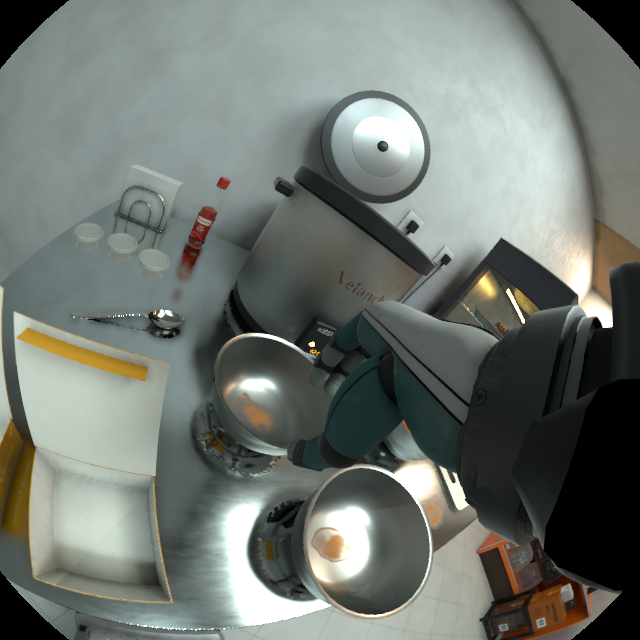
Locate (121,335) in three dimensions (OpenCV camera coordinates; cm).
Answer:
(-27.7, 2.2, 26.3)

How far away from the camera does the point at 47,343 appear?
7.5 cm

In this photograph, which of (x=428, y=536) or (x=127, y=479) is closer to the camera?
(x=127, y=479)

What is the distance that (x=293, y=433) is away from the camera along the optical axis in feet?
1.057

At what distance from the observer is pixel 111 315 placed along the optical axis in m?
0.260

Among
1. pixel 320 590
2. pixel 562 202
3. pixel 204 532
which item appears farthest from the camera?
pixel 562 202

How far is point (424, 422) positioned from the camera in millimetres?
61

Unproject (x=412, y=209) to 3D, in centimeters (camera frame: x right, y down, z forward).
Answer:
(32.6, -38.9, 76.1)

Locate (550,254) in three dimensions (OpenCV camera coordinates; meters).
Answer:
(1.493, -0.424, 1.046)

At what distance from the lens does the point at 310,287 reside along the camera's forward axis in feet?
1.270

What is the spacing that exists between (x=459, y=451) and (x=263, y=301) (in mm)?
406

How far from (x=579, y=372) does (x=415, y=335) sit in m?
0.056

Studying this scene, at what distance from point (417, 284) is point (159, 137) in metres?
1.084

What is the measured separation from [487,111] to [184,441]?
1235 mm

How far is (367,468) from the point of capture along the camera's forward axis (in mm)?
260

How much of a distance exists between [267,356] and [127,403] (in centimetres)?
24.6

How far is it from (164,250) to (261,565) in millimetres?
584

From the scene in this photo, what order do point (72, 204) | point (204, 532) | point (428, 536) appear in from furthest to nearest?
point (72, 204) > point (428, 536) > point (204, 532)

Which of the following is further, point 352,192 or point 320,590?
point 352,192

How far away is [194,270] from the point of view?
0.476 metres

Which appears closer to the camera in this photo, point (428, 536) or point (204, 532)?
point (204, 532)

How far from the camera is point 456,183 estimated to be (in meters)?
0.712

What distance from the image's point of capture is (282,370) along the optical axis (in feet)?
1.220
